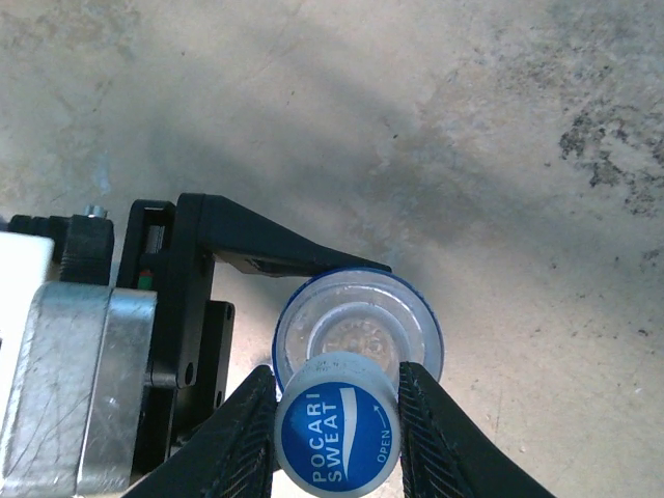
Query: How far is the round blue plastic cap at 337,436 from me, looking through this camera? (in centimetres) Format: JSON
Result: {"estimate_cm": 8.8}
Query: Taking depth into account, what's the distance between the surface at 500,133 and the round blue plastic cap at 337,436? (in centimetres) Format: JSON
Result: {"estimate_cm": 23.9}
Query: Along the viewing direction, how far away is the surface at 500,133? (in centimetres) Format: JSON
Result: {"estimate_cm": 26.6}
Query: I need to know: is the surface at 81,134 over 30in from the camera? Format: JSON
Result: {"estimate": false}
